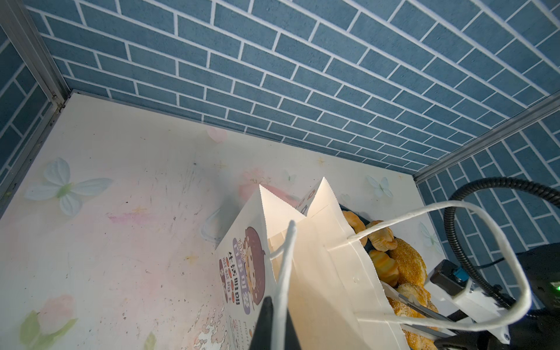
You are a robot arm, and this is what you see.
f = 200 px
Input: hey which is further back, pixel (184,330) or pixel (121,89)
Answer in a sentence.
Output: It would be pixel (121,89).
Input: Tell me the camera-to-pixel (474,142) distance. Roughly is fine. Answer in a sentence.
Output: That's 70cm.
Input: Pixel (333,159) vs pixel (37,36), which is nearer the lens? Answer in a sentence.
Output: Pixel (37,36) is the nearer one.
